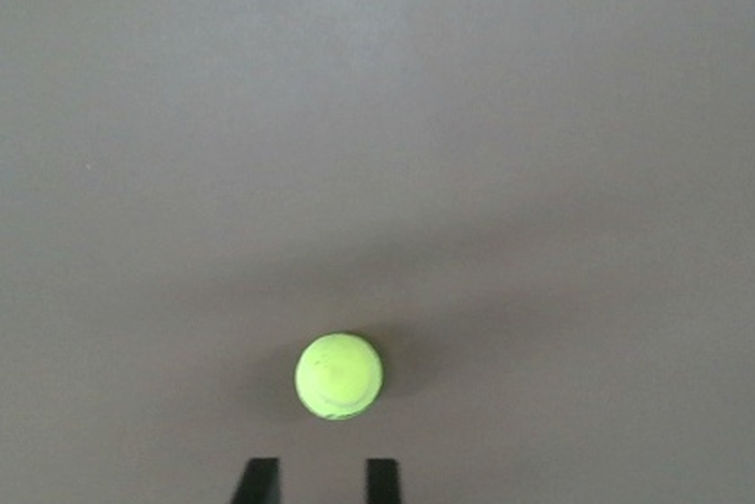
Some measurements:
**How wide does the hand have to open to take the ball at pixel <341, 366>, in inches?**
I'd say 2.6 in.

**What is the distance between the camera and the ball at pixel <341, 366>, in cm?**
52.1 cm.

